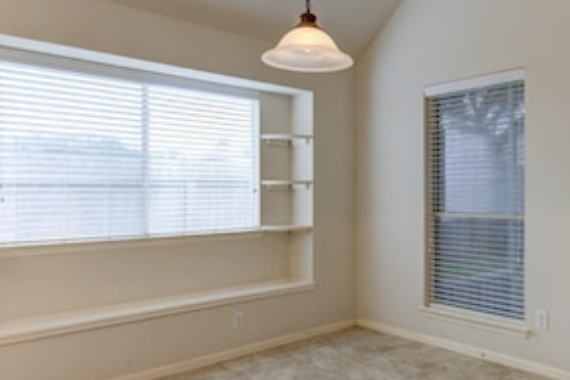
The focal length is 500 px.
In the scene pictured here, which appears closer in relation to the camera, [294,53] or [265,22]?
[294,53]

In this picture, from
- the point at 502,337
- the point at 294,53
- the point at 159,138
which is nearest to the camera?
the point at 294,53

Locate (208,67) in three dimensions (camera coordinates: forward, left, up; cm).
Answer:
(417, 56, 98)

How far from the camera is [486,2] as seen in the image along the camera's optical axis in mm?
3699

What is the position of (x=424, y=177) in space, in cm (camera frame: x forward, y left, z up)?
(429, -126, 11)

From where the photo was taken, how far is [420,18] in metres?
4.25

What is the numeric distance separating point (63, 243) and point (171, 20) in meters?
1.79

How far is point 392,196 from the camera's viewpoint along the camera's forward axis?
461 centimetres

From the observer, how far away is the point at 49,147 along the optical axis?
387cm

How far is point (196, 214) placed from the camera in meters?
4.52

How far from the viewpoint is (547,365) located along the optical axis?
3.35m

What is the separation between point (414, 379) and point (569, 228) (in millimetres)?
1532

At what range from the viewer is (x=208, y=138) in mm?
4580

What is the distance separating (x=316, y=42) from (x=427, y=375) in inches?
98.9

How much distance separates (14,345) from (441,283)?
10.2 ft

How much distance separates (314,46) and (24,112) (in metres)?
2.32

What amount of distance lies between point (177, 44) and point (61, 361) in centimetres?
235

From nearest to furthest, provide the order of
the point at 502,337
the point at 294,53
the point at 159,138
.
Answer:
the point at 294,53 < the point at 502,337 < the point at 159,138

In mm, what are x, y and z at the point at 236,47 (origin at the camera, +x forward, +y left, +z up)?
(4299, 357, 1182)

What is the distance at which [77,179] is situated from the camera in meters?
3.97

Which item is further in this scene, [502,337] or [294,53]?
[502,337]

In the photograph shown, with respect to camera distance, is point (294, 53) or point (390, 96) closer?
point (294, 53)

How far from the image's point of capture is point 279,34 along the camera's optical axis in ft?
14.5
